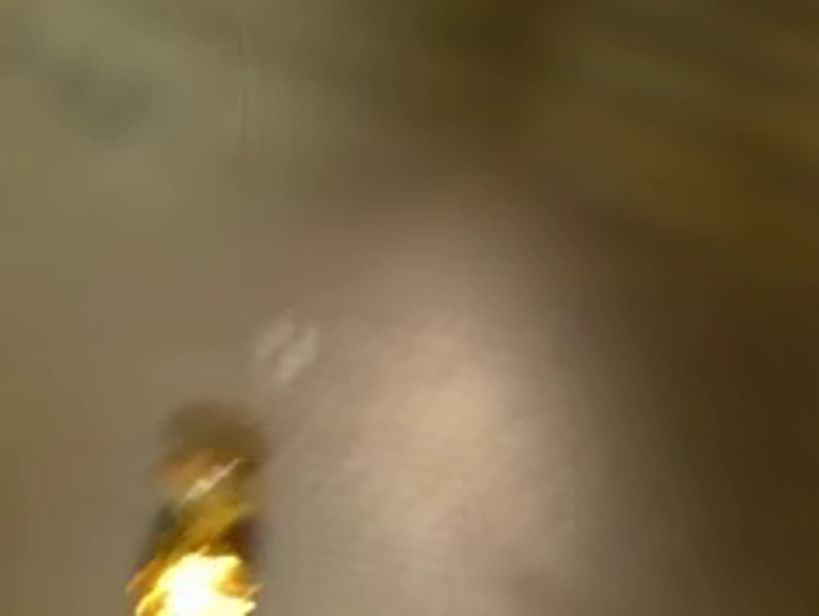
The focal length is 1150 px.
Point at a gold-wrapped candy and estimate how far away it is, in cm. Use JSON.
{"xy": [194, 586], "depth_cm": 22.1}
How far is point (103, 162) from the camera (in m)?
0.207
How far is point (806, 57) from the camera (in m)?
0.205
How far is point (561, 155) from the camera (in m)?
0.208
